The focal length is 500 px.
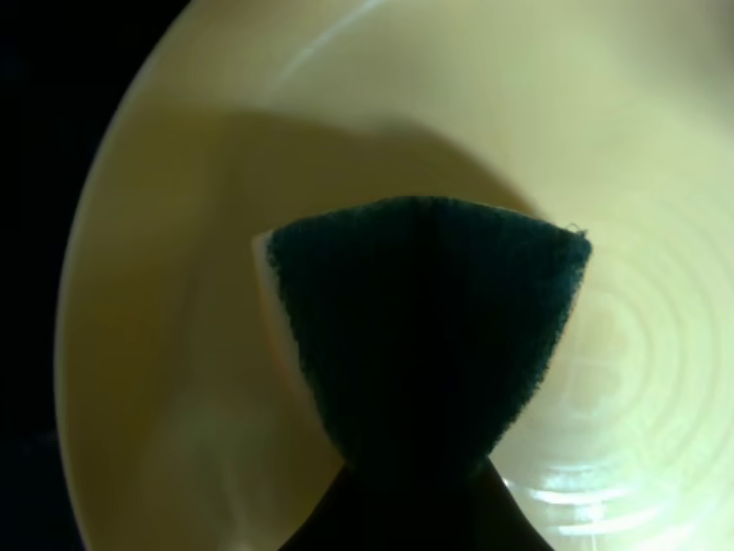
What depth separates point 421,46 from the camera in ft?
0.304

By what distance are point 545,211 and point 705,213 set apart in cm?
3.3

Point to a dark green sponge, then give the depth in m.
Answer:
(427, 320), 0.074 m

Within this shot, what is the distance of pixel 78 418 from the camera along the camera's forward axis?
98mm

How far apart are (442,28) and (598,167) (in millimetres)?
41

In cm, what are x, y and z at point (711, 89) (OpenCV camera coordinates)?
(6.9, -3.7, 9.2)

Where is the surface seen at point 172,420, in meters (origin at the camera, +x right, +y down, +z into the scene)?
(-0.038, 0.029, 0.102)

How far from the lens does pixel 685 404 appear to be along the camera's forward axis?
99mm

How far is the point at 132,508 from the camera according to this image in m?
0.100

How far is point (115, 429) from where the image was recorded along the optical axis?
0.327 feet

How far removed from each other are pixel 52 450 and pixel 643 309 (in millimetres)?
122

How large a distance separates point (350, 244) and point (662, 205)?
2.61 inches

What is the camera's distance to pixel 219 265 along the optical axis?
103 millimetres

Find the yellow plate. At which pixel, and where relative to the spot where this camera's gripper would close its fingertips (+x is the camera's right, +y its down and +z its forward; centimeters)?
[717, 306], offset (6.5, -2.7, 0.2)

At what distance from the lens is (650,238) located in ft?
0.319

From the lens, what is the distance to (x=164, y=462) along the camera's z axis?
10.2 centimetres
